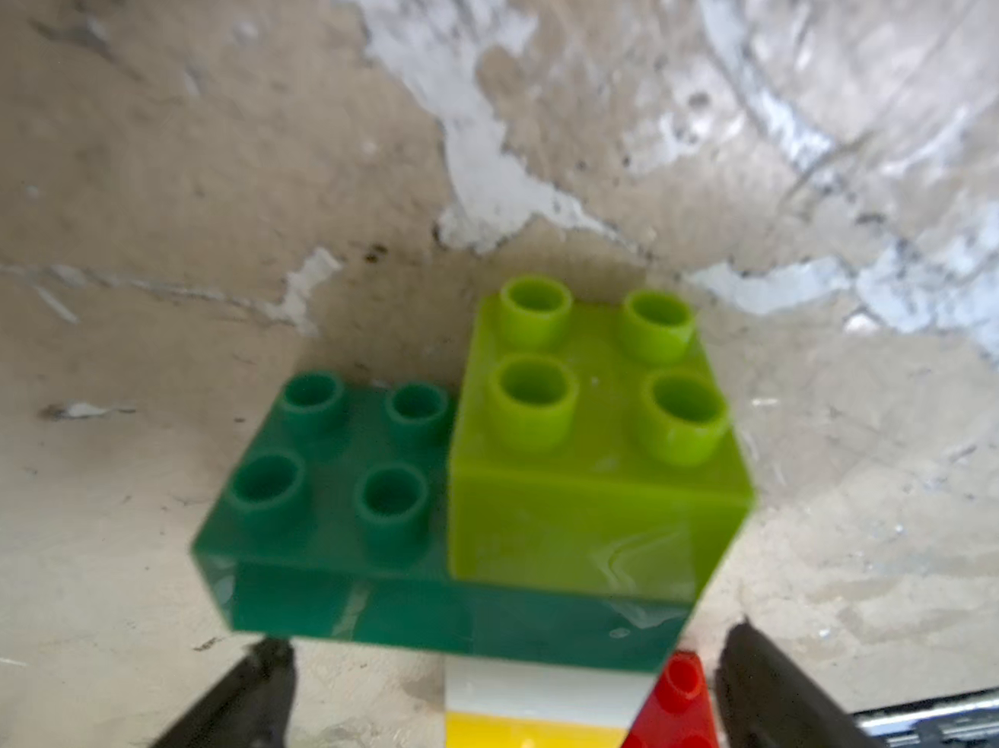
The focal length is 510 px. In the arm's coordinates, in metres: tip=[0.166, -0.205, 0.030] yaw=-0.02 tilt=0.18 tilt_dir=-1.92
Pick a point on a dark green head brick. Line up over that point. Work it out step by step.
Dark green head brick: at (332, 526)
Spot straight below the gripper: (520, 660)
Error right in the image ≈ -0.023 m
Error up in the image ≈ 0.045 m
Image right, in the arm's axes = (cos(yaw), sin(yaw)) = (cos(-0.02), sin(-0.02)) = (1.000, -0.020)
Image up, in the arm's axes = (-sin(yaw), cos(yaw)) = (0.020, 1.000)
Move = error right * image right + error up * image up = -0.023 * (1.000, -0.020) + 0.045 * (0.020, 1.000) = (-0.022, 0.045) m
Goal = tip + move = (0.166, -0.205) + (-0.022, 0.045) = (0.144, -0.160) m
Distance to move = sqrt((-0.022)^2 + 0.045^2) = 0.050 m
Lined up before moving (within 0.02 m)? 0.050 >= 0.02, so no
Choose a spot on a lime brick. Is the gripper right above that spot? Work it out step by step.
Lime brick: at (591, 477)
Spot straight below the gripper: (520, 660)
Error right in the image ≈ 0.009 m
Error up in the image ≈ 0.058 m
Image right, in the arm's axes = (cos(yaw), sin(yaw)) = (cos(-0.02), sin(-0.02)) = (1.000, -0.020)
Image up, in the arm's axes = (-sin(yaw), cos(yaw)) = (0.020, 1.000)
Move = error right * image right + error up * image up = 0.009 * (1.000, -0.020) + 0.058 * (0.020, 1.000) = (0.010, 0.058) m
Goal = tip + move = (0.166, -0.205) + (0.010, 0.058) = (0.176, -0.147) m
Distance to move = sqrt(0.010^2 + 0.058^2) = 0.059 m
Lined up (within 0.02 m)? 0.059 >= 0.02, so no
